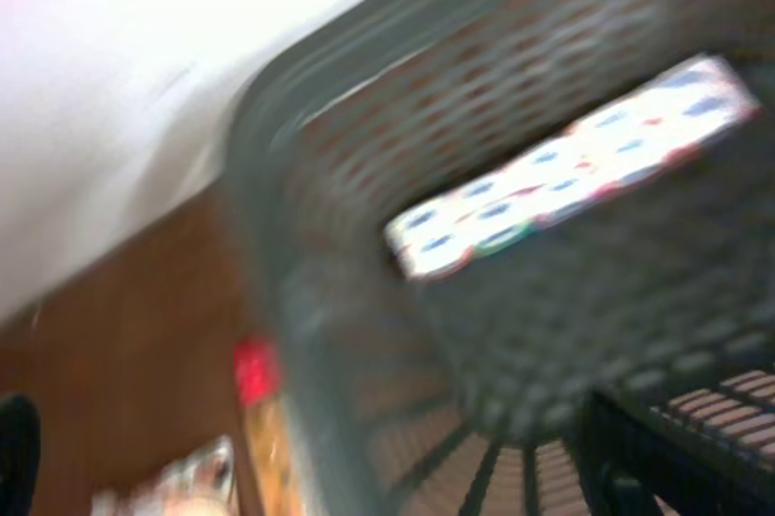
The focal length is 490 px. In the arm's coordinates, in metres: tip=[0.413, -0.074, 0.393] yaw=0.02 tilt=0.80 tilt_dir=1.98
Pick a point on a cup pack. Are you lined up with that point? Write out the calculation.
Cup pack: pixel (571, 163)
Going straight down, the gripper lands at: (485, 392)
Error right in the picture ~ 0.086 m
Error up in the picture ~ 0.181 m
Picture right, in the arm's axes = (cos(yaw), sin(yaw)) = (cos(0.02), sin(0.02)) = (1.000, 0.020)
Picture up, in the arm's axes = (-sin(yaw), cos(yaw)) = (-0.020, 1.000)
Move = error right * picture right + error up * picture up = 0.086 * (1.000, 0.020) + 0.181 * (-0.020, 1.000) = (0.082, 0.183) m
Target = tip + move = (0.413, -0.074) + (0.082, 0.183) = (0.495, 0.109) m
Distance to move = sqrt(0.082**2 + 0.183**2) = 0.201 m
Lined up (within 0.02 m)? 0.201 >= 0.02, so no
